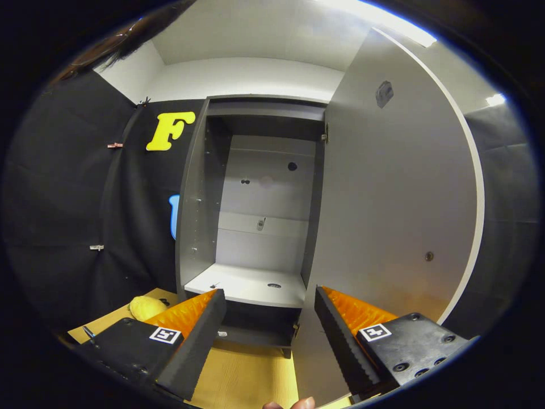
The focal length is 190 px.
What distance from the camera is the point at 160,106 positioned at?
911mm

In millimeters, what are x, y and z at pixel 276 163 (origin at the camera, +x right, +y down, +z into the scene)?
(18, -211, 816)

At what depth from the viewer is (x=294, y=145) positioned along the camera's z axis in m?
0.809

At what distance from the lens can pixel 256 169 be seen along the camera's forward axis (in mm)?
821

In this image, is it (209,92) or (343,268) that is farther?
(209,92)

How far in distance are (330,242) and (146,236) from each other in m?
1.052

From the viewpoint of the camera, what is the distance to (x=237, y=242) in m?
0.816

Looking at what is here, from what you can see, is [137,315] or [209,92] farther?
[209,92]

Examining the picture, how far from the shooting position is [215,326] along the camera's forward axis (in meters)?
0.100

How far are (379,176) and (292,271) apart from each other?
28.23 inches

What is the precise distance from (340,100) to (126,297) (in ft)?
5.253

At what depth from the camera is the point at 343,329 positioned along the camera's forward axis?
0.076 meters

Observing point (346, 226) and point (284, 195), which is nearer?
point (346, 226)

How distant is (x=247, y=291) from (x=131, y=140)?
121.1 centimetres

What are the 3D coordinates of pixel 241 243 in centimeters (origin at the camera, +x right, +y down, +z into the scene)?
(-14.2, 20.4, 81.6)

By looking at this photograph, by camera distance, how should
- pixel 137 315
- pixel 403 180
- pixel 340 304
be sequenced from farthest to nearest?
pixel 137 315
pixel 403 180
pixel 340 304

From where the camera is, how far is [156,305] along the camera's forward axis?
23.73 inches

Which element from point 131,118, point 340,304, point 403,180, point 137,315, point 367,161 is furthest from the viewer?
point 131,118

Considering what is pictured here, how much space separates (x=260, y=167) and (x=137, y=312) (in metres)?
0.994

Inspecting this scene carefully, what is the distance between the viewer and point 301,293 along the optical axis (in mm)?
556

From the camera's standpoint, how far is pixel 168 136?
0.932 m

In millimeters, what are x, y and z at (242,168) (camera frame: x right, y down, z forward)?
(-137, -187, 824)

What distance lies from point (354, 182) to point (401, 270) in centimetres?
19.6
